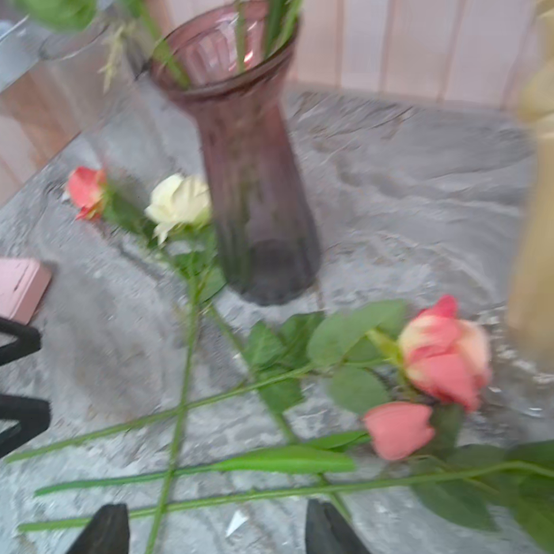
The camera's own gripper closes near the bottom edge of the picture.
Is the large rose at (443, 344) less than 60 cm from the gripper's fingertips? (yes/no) yes
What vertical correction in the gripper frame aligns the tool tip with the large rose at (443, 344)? Move 5.8 cm down.
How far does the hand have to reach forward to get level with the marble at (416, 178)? 38.4 cm or so.
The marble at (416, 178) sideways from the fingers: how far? Should be 21.7 cm right.
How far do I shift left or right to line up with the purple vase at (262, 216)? Estimate: 3.2 cm right.
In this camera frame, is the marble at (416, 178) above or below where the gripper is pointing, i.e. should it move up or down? Go up.
